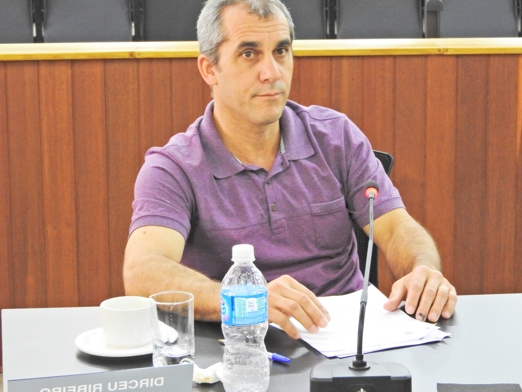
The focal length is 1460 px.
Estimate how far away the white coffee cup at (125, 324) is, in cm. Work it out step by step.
Edge pixels: (101, 321), (151, 321)
Real span ≈ 7.6 cm
Apparent span = 151 − 101 = 50 px
Depth = focal length × real span / apparent span = 1460 × 7.6 / 50 = 221.9 cm
